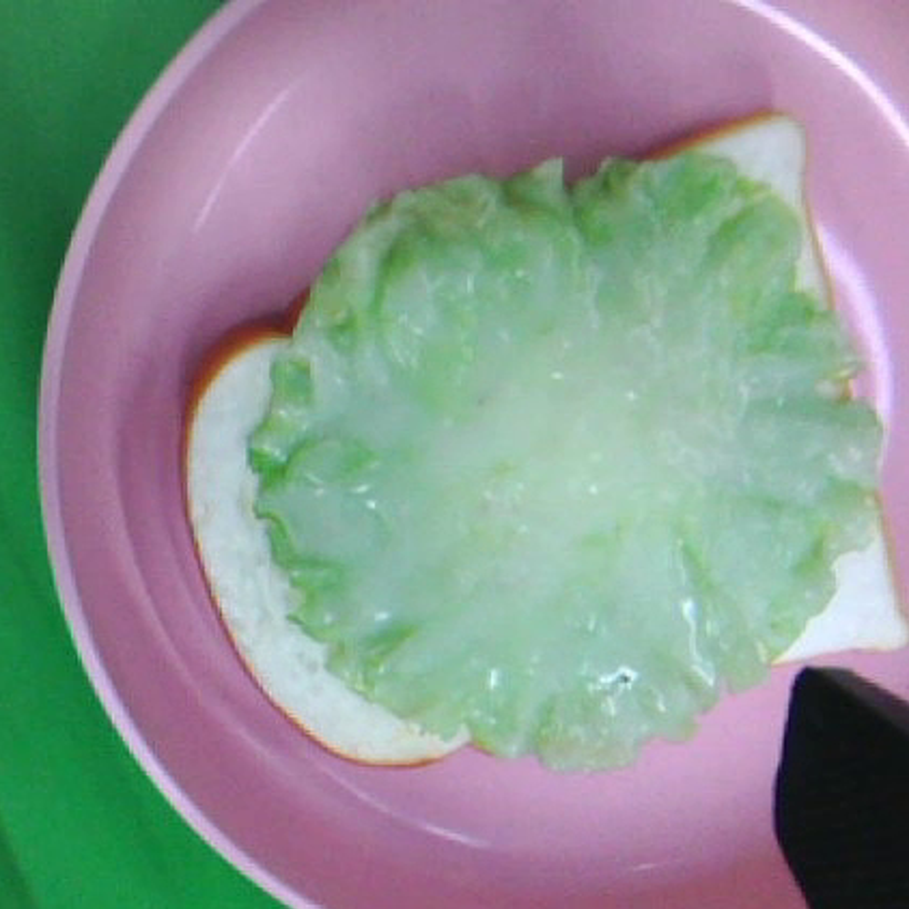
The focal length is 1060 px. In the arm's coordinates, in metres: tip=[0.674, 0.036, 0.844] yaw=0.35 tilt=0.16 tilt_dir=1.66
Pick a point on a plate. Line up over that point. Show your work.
Plate: pixel (474, 866)
Spot straight below the gripper: (326, 548)
Gap right in the image ≈ 0.033 m
Gap up in the image ≈ -0.073 m
Image right, in the arm's axes = (cos(yaw), sin(yaw)) = (cos(0.35), sin(0.35)) = (0.939, 0.343)
Image up, in the arm's axes = (-sin(yaw), cos(yaw)) = (-0.343, 0.939)
Move = gap right × image right + gap up × image up = 0.033 × (0.939, 0.343) + (-0.073) × (-0.343, 0.939) = (0.056, -0.057) m
New position = tip + move = (0.674, 0.036) + (0.056, -0.057) = (0.730, -0.021) m
Length of the move = √(0.056² + (-0.057)²) = 0.080 m
Lined up to begin with (within 0.02 m)? 0.080 ≥ 0.02, so no
